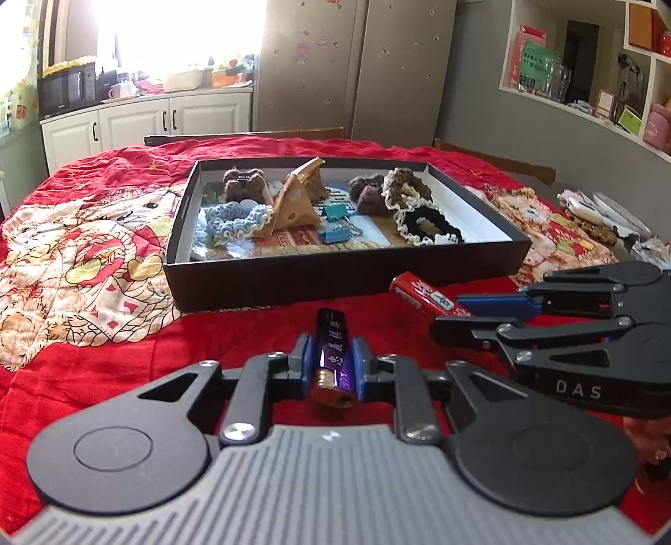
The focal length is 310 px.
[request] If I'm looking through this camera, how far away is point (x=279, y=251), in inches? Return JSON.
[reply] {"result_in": 10.3}
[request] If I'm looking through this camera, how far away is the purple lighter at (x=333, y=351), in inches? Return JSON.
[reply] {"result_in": 5.4}
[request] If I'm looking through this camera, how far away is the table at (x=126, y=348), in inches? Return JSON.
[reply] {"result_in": 6.5}
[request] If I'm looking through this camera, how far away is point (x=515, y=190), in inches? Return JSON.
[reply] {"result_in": 20.3}
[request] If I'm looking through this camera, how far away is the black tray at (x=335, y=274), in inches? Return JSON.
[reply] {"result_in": 8.5}
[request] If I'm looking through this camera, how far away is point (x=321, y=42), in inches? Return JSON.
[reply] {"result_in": 43.0}
